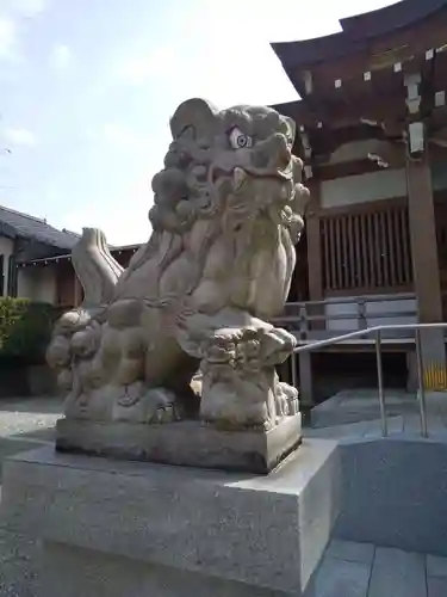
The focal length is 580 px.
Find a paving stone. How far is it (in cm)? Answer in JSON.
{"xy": [351, 552], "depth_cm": 298.0}
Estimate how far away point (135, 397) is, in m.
2.059
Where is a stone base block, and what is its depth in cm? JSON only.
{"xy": [182, 444], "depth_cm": 196.7}
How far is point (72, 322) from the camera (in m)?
2.180
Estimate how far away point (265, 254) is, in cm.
204.9
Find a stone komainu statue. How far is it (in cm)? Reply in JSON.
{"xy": [193, 283], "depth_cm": 208.1}
